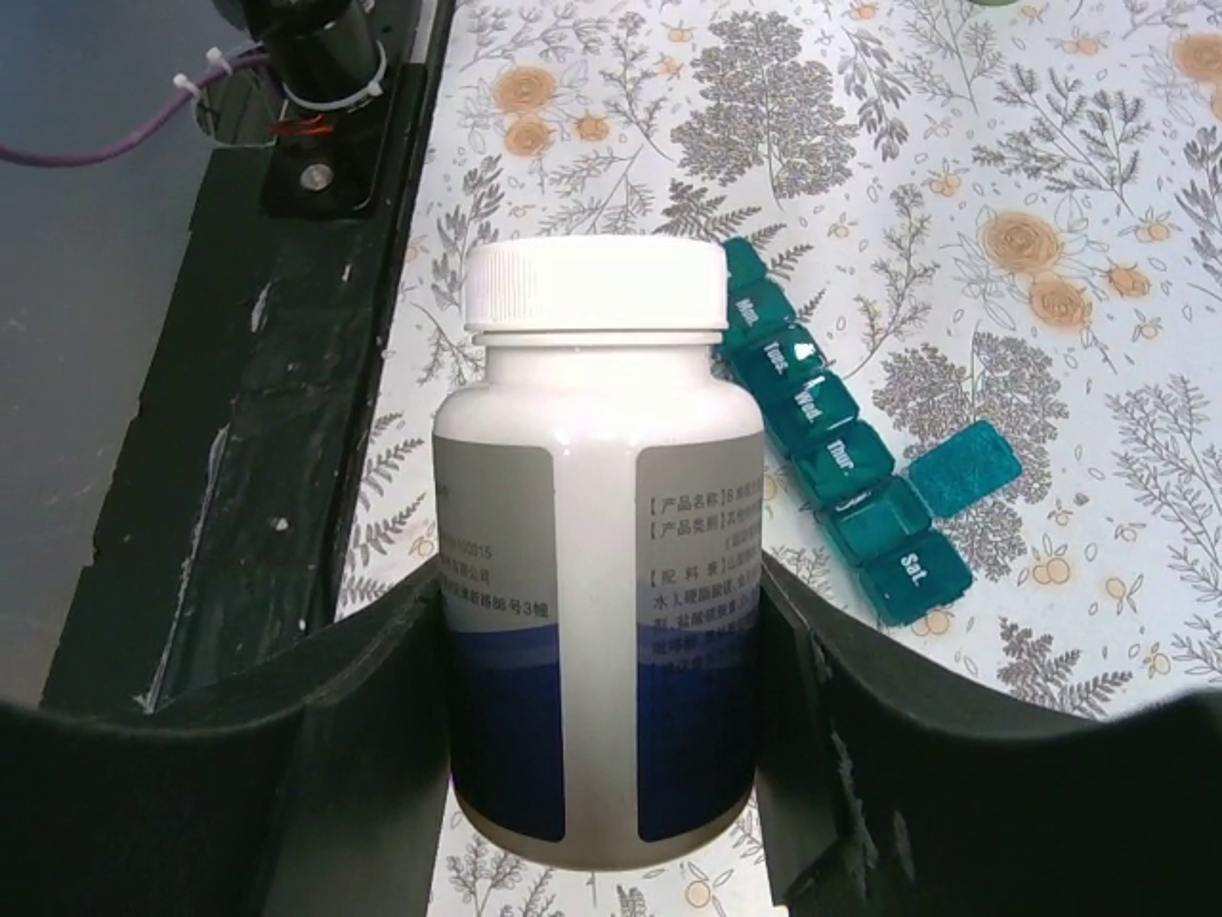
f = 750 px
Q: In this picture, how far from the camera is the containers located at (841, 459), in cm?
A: Around 33.0 centimetres.
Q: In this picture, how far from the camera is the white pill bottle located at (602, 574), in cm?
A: Around 9.4 centimetres.
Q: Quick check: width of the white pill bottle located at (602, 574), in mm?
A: Around 46 millimetres.
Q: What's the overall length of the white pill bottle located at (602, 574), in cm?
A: Around 8.6 centimetres.
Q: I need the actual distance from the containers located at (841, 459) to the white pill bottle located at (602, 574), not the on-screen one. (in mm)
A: Around 257 millimetres.
